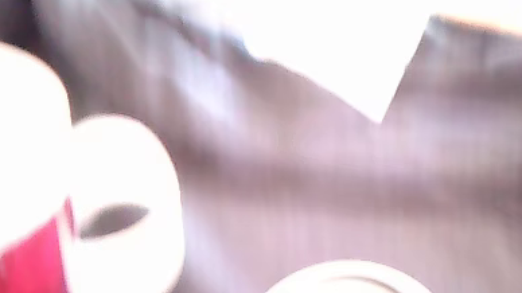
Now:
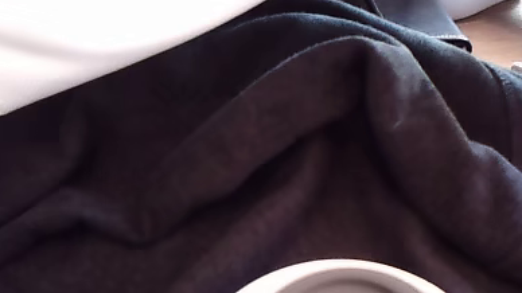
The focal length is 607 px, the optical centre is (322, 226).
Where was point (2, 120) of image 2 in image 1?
out of view
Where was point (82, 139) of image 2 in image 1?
out of view
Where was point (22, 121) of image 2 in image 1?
out of view
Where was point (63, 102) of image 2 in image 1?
out of view
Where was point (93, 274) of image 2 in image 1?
out of view
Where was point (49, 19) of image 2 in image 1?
out of view
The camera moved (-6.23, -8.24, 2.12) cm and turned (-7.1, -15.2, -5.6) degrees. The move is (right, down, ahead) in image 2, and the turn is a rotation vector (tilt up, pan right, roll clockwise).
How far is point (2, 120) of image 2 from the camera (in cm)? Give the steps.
Match in image 1: out of view, so can't triangulate
Estimated depth ≈ 28.9 cm
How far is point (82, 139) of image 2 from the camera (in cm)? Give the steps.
Match in image 1: out of view, so can't triangulate
Estimated depth ≈ 30.3 cm
